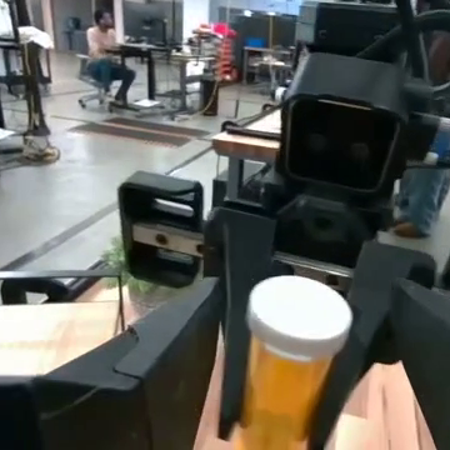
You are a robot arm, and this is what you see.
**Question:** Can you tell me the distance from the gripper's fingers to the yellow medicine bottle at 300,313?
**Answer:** 12 mm

